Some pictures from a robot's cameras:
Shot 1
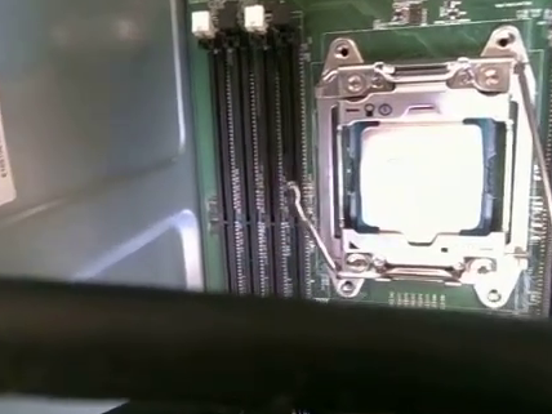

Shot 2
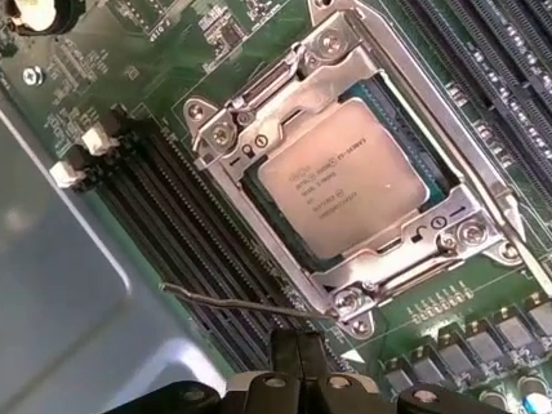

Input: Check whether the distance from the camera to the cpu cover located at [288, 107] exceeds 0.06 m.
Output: yes
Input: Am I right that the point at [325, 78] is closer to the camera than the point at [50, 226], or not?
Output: yes
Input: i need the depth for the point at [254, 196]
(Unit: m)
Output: 0.172 m from the camera.
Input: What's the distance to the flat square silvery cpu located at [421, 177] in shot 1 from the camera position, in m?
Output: Somewhere near 0.187 m.
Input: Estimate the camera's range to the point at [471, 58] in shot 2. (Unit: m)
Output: The camera is 0.141 m from the point at [471, 58] in shot 2.
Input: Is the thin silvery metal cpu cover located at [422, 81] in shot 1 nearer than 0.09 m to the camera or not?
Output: no
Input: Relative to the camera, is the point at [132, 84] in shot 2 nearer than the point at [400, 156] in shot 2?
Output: no
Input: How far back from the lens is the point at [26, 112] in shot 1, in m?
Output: 0.122 m.
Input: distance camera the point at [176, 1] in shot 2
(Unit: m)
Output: 0.163 m.
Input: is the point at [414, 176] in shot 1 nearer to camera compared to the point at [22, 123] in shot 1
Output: no
